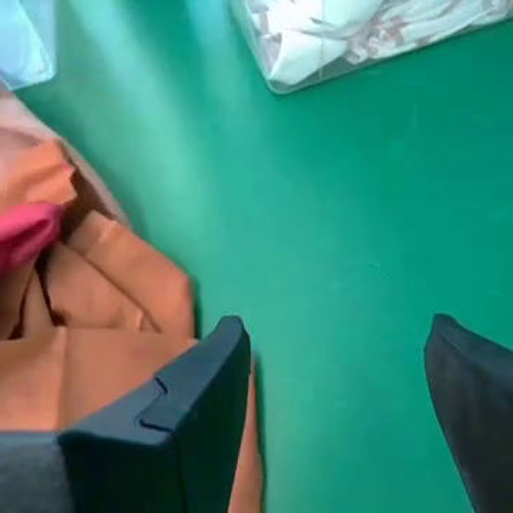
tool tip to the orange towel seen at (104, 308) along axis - 4.3 in
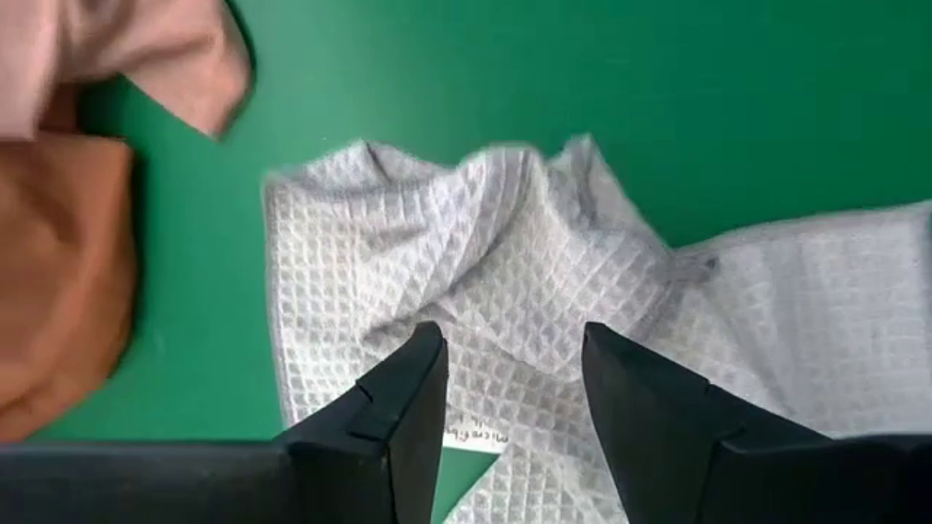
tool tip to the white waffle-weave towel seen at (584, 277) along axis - 2.6 in
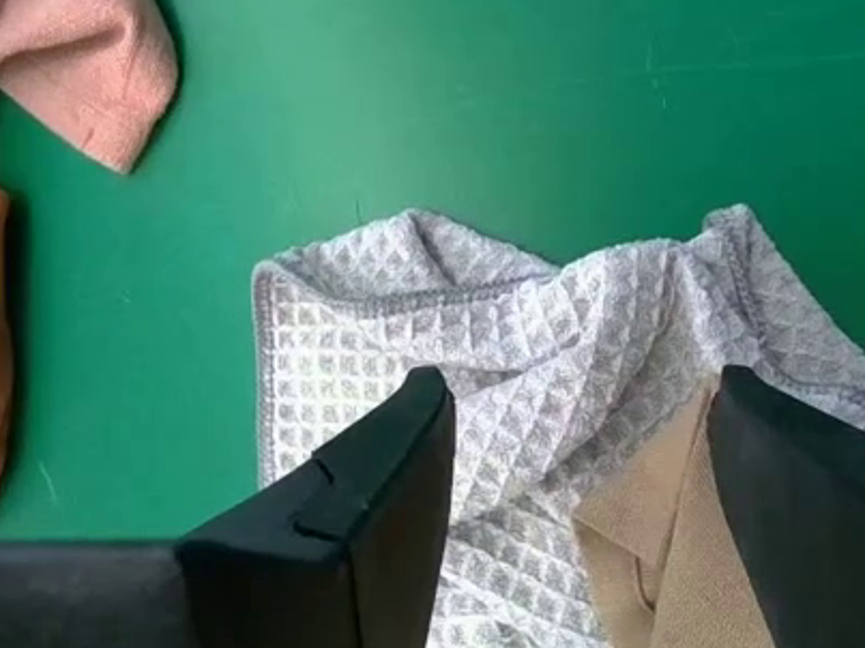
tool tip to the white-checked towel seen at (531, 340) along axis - 2.5 in
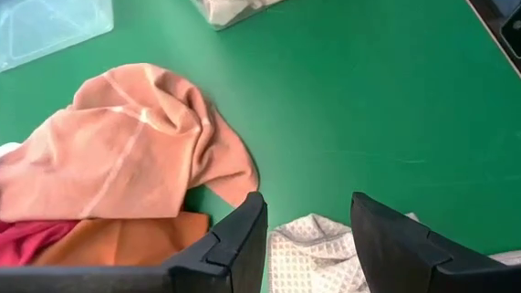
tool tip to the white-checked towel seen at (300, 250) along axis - 5.7 in
